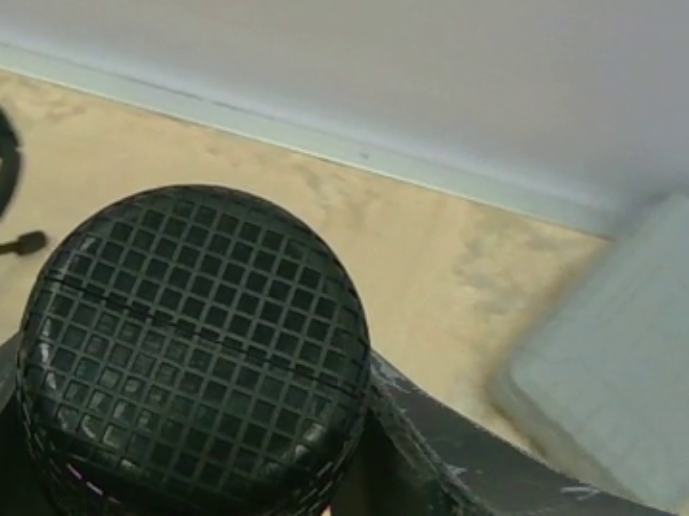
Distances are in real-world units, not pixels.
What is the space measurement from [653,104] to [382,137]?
175 mm

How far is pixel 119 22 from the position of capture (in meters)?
0.566

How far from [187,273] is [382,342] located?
451mm

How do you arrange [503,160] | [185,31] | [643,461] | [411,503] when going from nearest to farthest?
[411,503], [643,461], [185,31], [503,160]

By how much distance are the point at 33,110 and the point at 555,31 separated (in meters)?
0.350

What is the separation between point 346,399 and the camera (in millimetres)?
102

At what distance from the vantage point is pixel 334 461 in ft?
0.328

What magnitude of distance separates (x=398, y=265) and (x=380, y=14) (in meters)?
0.165

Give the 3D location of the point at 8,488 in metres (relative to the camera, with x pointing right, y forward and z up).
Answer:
(-0.039, 0.093, -0.027)

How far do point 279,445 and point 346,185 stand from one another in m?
0.507

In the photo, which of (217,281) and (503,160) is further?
(503,160)

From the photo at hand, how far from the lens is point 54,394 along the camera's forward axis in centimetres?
9.3

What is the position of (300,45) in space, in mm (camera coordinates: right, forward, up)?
(-31, 559, 143)

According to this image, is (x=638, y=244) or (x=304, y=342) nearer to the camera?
(x=304, y=342)

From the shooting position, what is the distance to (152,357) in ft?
0.318

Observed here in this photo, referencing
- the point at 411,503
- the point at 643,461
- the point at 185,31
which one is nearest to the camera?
the point at 411,503

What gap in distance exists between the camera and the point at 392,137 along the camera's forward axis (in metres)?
0.620

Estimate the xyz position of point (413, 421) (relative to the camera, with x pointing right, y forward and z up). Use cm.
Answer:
(0.8, 10.1, -1.9)

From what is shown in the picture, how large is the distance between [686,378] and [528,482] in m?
0.483

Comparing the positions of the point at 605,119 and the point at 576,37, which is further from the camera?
the point at 605,119

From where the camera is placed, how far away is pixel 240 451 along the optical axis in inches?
3.73

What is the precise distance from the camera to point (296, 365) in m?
0.101

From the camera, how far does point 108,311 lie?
0.099 m
